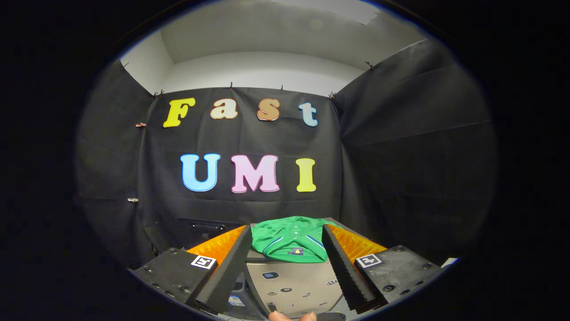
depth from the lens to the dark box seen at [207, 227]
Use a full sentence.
In camera coordinates, the dark box seen at [207, 227] has a depth of 22.1 inches.
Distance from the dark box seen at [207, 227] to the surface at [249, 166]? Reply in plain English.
Straight-line distance, the surface at [249, 166] to the dark box seen at [207, 227]: 23.6 inches.
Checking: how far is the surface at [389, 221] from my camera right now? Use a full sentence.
Judging by eye, the surface at [389, 221] is 27.4 inches from the camera.
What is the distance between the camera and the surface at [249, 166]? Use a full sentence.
The distance from the camera to the surface at [249, 166] comes out to 41.4 inches.
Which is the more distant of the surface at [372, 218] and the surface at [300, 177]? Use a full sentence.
Comparing the surface at [372, 218] with the surface at [300, 177], the object at greater depth is the surface at [300, 177].
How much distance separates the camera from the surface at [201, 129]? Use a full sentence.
The surface at [201, 129] appears at a camera distance of 39.5 inches.
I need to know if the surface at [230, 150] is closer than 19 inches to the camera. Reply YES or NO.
NO
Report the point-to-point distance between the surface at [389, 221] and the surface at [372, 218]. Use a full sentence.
The distance separating the surface at [389, 221] and the surface at [372, 218] is roughly 6.0 inches.
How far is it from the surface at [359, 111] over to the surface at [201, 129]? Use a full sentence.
Going straight from the surface at [359, 111] to the surface at [201, 129] covers 49.1 inches.
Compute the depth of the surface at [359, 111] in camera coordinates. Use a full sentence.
In this image, the depth of the surface at [359, 111] is roughly 36.8 inches.
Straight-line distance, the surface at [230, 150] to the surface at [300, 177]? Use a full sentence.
From the surface at [230, 150] to the surface at [300, 177] it is 23.3 inches.
